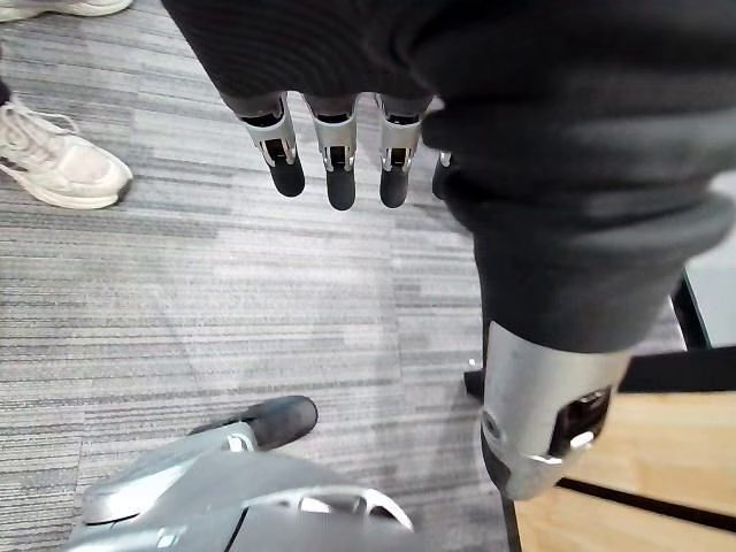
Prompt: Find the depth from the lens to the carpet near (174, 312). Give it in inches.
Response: 22.2 inches

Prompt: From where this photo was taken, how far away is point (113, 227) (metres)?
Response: 0.575 metres

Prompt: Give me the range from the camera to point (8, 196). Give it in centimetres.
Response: 54.0 centimetres

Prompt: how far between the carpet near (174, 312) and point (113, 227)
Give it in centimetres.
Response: 17.6 centimetres

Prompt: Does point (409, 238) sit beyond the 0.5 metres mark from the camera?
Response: Yes

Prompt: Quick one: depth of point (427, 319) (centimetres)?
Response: 69.3 centimetres

